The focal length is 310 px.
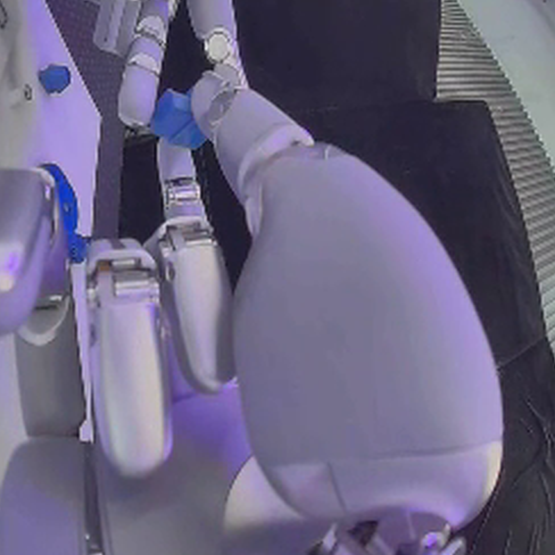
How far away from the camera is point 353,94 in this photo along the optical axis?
39.07 inches

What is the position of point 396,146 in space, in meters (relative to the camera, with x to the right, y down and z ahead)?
(0.387, -0.321, 0.896)

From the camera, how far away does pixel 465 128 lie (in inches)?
37.31

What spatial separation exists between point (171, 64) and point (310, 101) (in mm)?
483

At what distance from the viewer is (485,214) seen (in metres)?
0.885

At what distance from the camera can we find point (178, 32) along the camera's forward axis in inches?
29.94

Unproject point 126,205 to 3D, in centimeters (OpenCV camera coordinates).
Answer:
(-44.6, -15.9, 82.0)

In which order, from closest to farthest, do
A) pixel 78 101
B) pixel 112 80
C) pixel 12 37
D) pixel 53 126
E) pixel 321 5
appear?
pixel 12 37 → pixel 53 126 → pixel 78 101 → pixel 112 80 → pixel 321 5

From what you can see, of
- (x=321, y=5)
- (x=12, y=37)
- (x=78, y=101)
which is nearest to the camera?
(x=12, y=37)

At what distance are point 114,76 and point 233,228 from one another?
23.10 inches

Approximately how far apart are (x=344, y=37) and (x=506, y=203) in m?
0.740

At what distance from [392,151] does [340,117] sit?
0.617 feet

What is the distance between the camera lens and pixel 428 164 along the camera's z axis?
0.895 m

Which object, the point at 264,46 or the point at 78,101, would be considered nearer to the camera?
the point at 78,101

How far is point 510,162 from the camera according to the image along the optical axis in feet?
3.212

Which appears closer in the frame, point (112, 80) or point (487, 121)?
point (112, 80)

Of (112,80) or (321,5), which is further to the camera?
(321,5)

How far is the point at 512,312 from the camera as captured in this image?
83.2 centimetres

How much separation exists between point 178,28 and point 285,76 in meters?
0.376

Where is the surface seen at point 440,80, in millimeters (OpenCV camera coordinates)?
(678, -608, 1035)

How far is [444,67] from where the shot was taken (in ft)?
3.458

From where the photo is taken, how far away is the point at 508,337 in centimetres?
81.6

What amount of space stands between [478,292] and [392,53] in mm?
724
